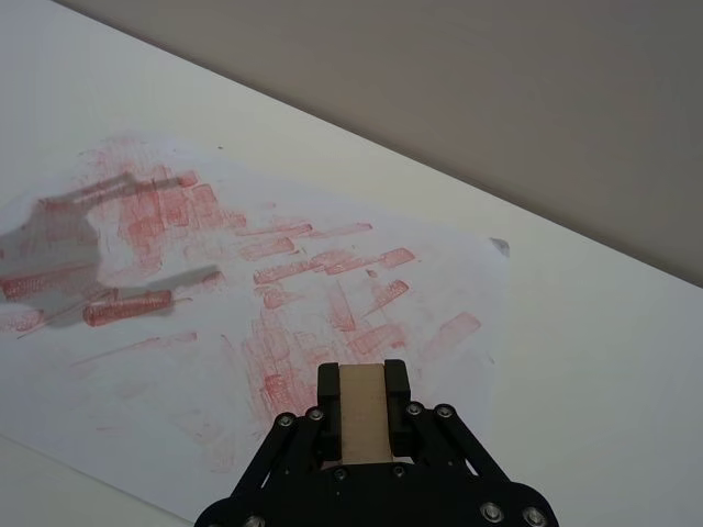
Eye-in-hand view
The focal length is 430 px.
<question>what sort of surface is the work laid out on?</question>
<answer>a plain white flat surface</answer>
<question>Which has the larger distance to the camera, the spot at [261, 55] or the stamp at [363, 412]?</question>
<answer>The spot at [261, 55] is further away.</answer>
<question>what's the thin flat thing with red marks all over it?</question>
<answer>a sheet of paper</answer>
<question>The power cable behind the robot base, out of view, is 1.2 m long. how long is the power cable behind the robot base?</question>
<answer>The power cable is 1.2 m long.</answer>
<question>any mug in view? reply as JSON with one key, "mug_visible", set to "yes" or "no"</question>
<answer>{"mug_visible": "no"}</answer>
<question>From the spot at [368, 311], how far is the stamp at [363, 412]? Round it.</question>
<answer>That's roughly 8 cm.</answer>
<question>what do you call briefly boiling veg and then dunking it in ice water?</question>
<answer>blanching</answer>
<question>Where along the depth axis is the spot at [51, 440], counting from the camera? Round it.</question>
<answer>17 cm.</answer>
